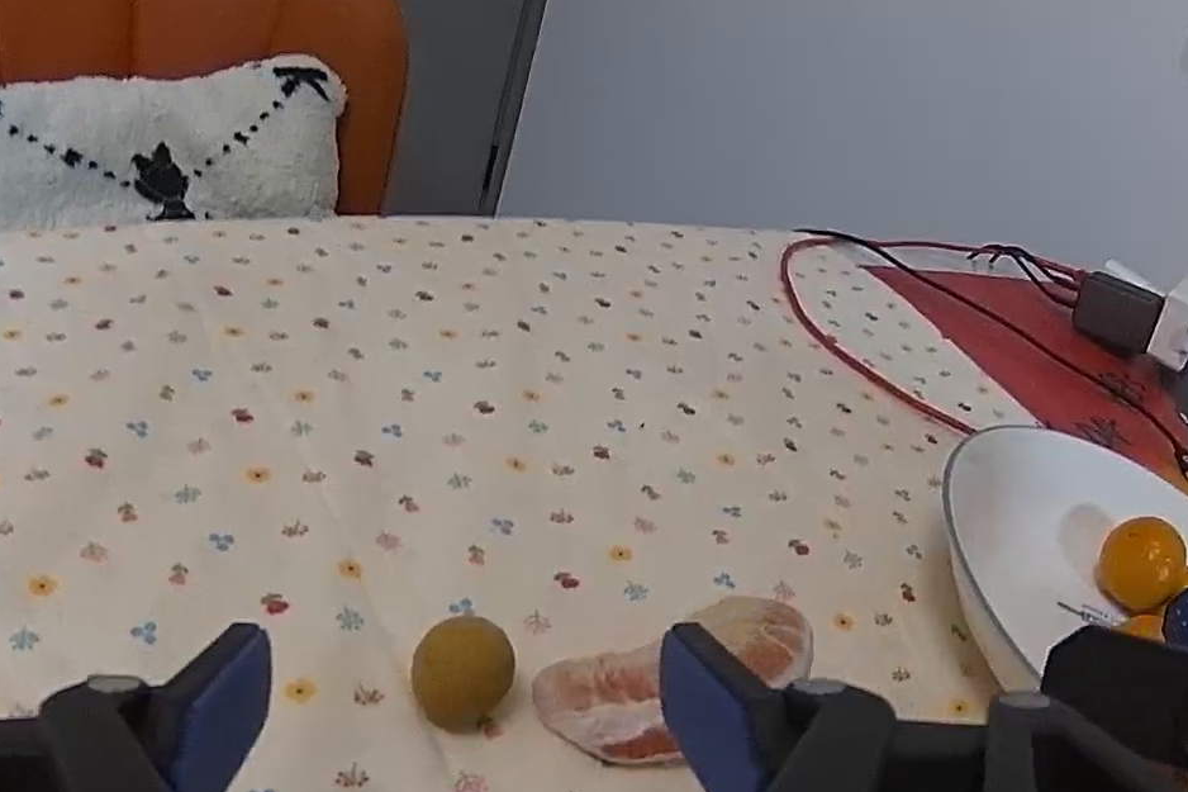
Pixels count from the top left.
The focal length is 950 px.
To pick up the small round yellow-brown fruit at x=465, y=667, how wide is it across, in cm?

About 2.8 centimetres

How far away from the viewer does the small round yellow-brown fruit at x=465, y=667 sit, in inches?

About 8.8 inches

